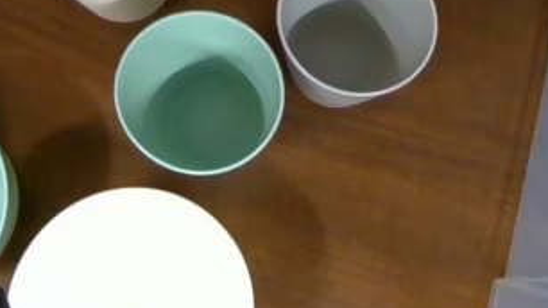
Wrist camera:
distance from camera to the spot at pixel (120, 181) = 34.8 cm
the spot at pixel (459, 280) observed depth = 34.4 cm
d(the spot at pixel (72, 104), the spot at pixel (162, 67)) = 7.5 cm
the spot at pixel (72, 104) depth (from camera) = 35.3 cm
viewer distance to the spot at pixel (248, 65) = 31.6 cm
